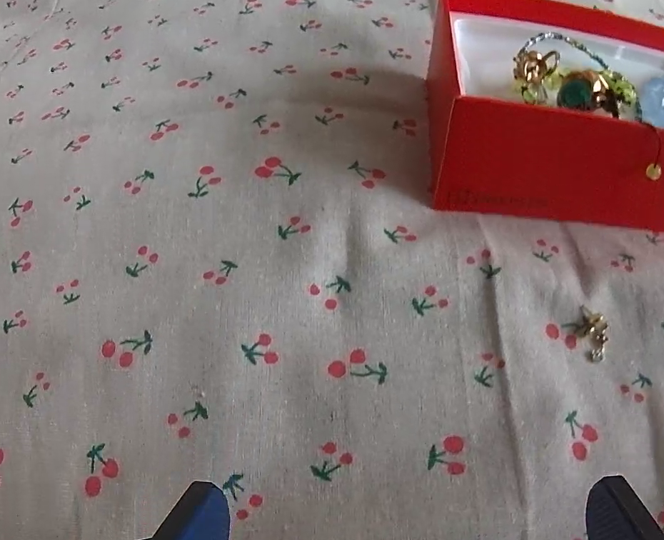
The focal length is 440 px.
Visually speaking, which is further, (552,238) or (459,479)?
(552,238)

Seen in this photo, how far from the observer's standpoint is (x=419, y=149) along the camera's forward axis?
0.735ft

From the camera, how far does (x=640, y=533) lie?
0.07 meters

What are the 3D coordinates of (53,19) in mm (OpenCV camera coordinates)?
(-224, -199, 335)

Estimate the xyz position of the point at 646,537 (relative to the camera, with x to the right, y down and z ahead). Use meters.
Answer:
(0.051, 0.044, 0.067)

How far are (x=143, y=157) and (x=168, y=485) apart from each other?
0.14 metres

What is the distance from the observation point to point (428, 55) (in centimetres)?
26.2

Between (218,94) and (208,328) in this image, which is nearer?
(208,328)

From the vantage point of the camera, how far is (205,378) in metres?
0.17

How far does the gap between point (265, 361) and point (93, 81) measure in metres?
0.21

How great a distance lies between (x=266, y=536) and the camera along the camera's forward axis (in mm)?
136

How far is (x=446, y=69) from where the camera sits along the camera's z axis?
19.0 cm

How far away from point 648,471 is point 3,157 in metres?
0.33

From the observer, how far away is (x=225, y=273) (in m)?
0.19

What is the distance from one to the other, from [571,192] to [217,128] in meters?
0.15

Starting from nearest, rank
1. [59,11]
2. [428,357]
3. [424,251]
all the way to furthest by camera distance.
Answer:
[428,357] → [424,251] → [59,11]

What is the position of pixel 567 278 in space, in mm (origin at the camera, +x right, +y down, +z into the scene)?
(89, 2, 185)

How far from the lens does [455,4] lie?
0.716 feet

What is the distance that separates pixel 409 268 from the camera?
18.6cm

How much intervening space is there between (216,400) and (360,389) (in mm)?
47

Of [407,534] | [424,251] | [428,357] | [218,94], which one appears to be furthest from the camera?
[218,94]

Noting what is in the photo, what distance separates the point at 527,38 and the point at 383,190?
10.2 centimetres

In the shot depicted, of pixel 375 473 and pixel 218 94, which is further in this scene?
pixel 218 94
